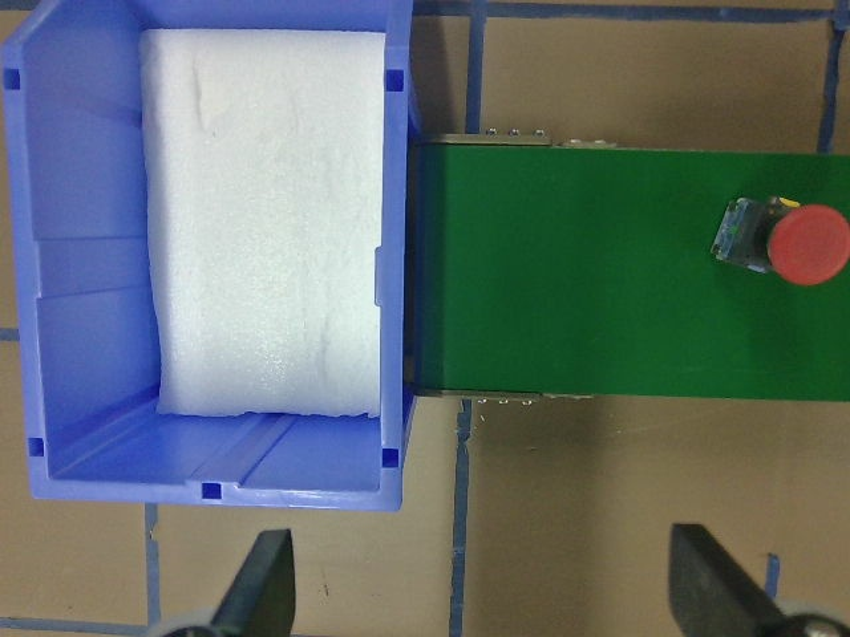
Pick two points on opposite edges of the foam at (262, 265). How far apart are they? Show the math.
Actual span ≈ 25.2 cm
Endpoints: (262, 31), (262, 412)
Span in pixels = 412 − 31 = 381 px
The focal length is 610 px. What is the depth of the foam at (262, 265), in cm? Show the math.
Depth = focal length × actual span / span in pixels = 610 × 25.2 / 381 = 40.3 cm
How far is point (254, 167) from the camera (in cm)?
40.4
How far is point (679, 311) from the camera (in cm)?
36.9
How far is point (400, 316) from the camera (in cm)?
30.9
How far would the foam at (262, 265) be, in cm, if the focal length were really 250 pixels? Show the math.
Depth = focal length × actual span / span in pixels = 250 × 25.2 / 381 = 16.5 cm
